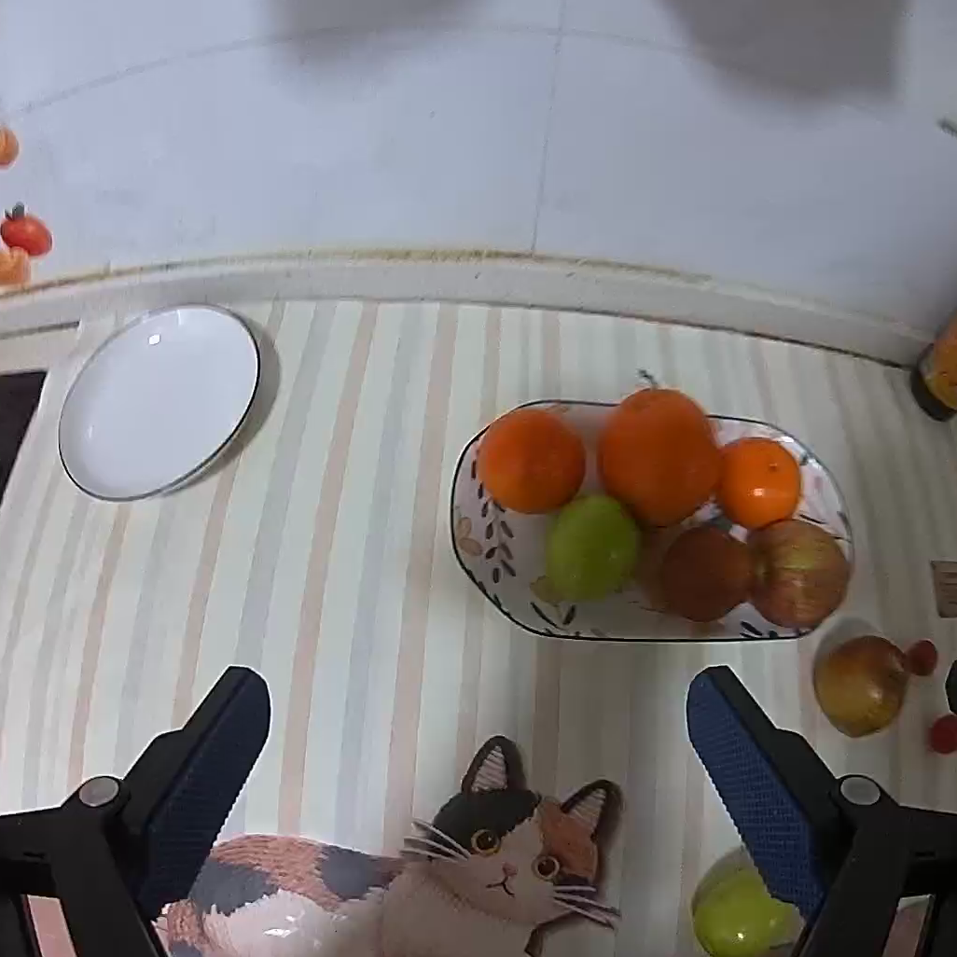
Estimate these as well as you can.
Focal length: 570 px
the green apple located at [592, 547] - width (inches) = 2.1
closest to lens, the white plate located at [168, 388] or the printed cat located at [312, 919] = printed cat
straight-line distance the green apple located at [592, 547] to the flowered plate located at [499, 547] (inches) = 2.6
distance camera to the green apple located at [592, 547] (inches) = 11.9
